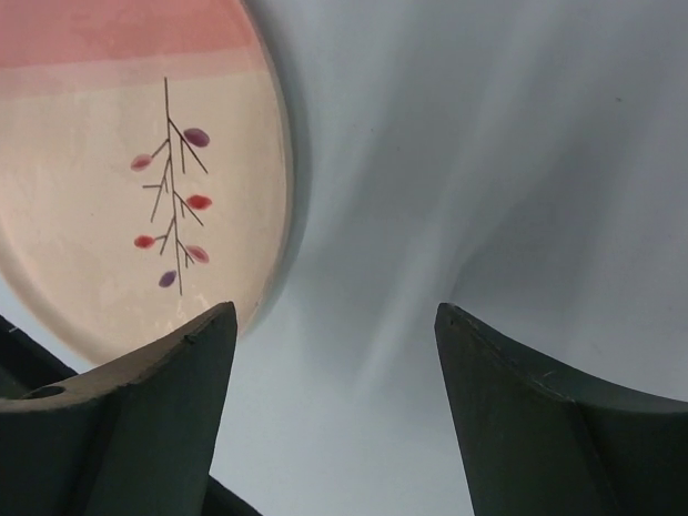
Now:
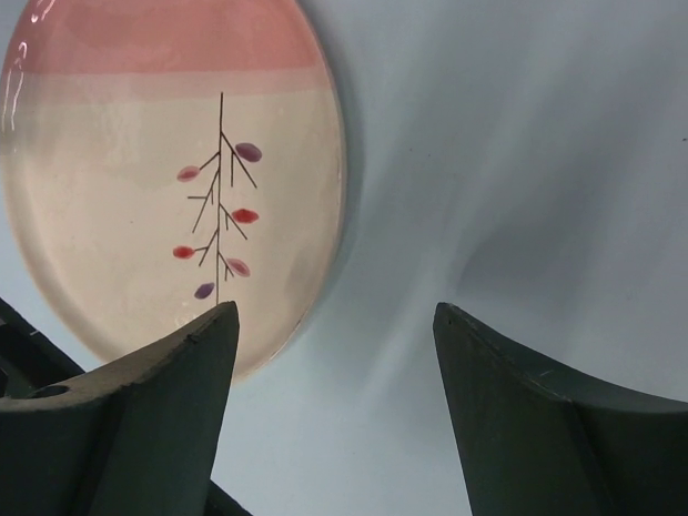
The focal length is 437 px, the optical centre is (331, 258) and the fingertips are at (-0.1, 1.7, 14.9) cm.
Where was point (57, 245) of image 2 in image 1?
[23, 241]
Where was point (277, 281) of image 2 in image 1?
[235, 266]
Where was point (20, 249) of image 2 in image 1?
out of view
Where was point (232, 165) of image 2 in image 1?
[182, 152]
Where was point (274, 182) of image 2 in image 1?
[224, 167]
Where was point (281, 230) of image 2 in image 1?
[234, 214]
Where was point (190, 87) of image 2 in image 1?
[134, 73]
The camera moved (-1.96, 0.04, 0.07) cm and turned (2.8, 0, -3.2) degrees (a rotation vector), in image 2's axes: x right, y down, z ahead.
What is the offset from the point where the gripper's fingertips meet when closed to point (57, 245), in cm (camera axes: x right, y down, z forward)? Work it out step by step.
Match in image 1: (23, 241)
Lens distortion: small
Without the rotation = (23, 241) rotated by (-2.8, 0, 3.2) degrees = (24, 245)
Parallax in x = 24 − 57 = -33 px
Pixels from centre = 24 − 331 = -307 px
Depth = (focal length × move right − pixels from centre × move ahead) / parallax = (437 × (-1.96) − (-307) × 0.07) / (-33) = (-856.52 − (-21.49)) / (-33) = -835.03 / (-33) = 25.3 cm
Right of the camera = (x − centre x) × depth / focal length = (57 − 331) × 25.3 / 437 = -15.9 cm
Down from the camera = (y − centre y) × depth / focal length = (245 − 258) × 25.3 / 437 = -0.8 cm
Offset = (right, down, depth) − fingertips = (-15.9, -0.8, 25.3) − (-0.1, 1.7, 14.9) = (-15.8, -2.5, 10.4) cm
Between the fingers? no
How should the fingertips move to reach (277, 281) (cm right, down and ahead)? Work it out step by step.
Match in image 1: (235, 266)
Lens distortion: small
Without the rotation = (235, 266) rotated by (-2.8, 0, 3.2) degrees = (234, 282)
Parallax in x = 234 − 277 = -43 px
Pixels from centre = 234 − 331 = -97 px
Depth = (focal length × move right − pixels from centre × move ahead) / parallax = (437 × (-1.96) − (-97) × 0.07) / (-43) = (-856.52 − (-6.79)) / (-43) = -849.73 / (-43) = 19.8 cm
Right of the camera = (x − centre x) × depth / focal length = (277 − 331) × 19.8 / 437 = -2.4 cm
Down from the camera = (y − centre y) × depth / focal length = (281 − 258) × 19.8 / 437 = 1.0 cm
Offset = (right, down, depth) − fingertips = (-2.4, 1.0, 19.8) − (-0.1, 1.7, 14.9) = (-2.3, -0.7, 4.9) cm
Between the fingers? no
